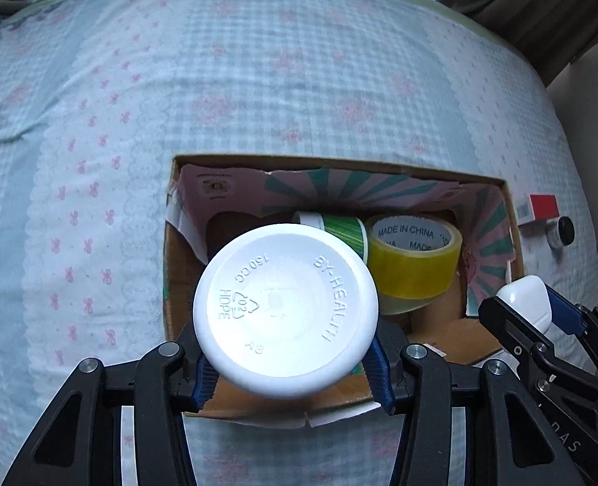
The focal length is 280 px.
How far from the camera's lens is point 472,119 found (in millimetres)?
390

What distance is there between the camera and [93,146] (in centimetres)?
25.5

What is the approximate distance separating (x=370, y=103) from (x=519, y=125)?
1.248 feet

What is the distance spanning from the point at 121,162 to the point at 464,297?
0.438 m

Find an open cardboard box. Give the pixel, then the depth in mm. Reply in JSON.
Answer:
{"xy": [340, 166], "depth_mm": 209}

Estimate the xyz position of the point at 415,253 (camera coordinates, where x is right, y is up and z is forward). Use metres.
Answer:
(0.096, -0.009, 0.222)

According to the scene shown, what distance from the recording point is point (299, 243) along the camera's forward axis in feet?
0.292

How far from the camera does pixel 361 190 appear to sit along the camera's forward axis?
248 millimetres

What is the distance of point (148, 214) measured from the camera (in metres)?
0.261

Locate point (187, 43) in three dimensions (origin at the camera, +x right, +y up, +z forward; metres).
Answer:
(-0.158, 0.280, 0.306)

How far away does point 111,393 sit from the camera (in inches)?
2.45

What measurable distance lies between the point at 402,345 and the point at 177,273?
152 mm

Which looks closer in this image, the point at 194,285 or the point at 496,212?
the point at 194,285

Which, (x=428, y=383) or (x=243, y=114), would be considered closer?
(x=428, y=383)

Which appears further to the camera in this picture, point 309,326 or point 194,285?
point 194,285

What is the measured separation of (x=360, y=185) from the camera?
0.238 meters

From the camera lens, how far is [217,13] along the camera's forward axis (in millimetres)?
329

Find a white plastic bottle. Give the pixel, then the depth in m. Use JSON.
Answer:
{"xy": [285, 312], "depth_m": 0.082}

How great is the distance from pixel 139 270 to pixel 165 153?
129 millimetres
